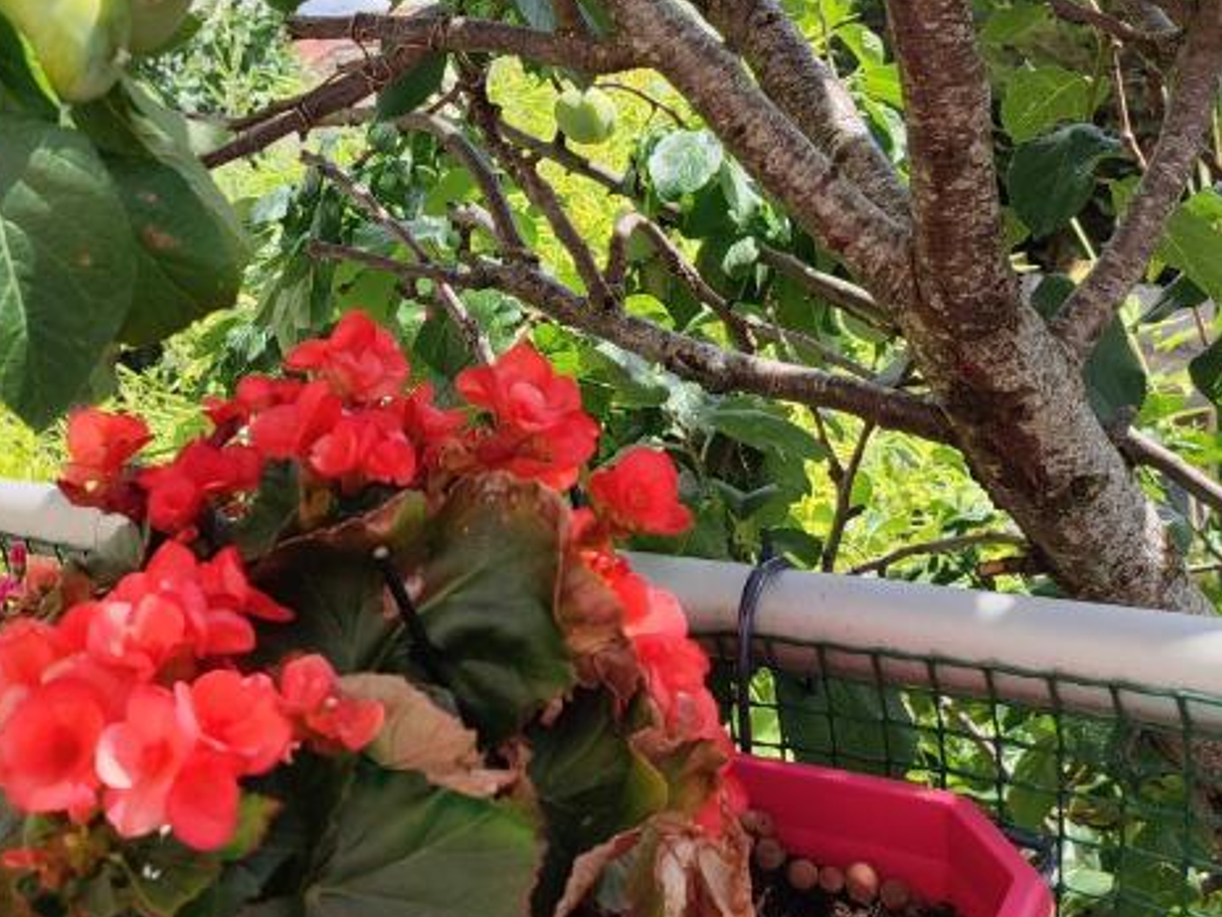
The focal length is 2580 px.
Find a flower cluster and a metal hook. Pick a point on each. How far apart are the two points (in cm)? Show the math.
Flower cluster: at (243, 652), depth ≈ 83.4 cm
Metal hook: at (750, 634), depth ≈ 100.9 cm
Offset in the image plane ≈ 18.7 cm
Depth offset = 100.9 − 83.4 = 17.5 cm
Distance = √(offset in the image plane² + depth offset²) = √(18.7² + 17.5²) = 25.6 cm
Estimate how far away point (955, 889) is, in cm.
90.3
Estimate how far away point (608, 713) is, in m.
0.866
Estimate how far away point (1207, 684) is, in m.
0.881
